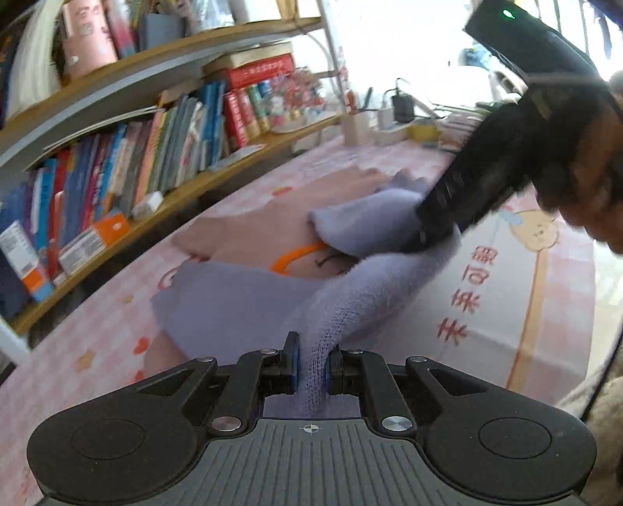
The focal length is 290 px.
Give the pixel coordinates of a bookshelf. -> (164,97)
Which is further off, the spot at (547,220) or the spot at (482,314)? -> The spot at (547,220)
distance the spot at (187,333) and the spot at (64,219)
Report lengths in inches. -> 14.0 inches
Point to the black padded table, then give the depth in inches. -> This photo doesn't show any black padded table.
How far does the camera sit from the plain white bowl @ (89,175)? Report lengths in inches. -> I'd need a view that shows the plain white bowl, and this one doesn't.
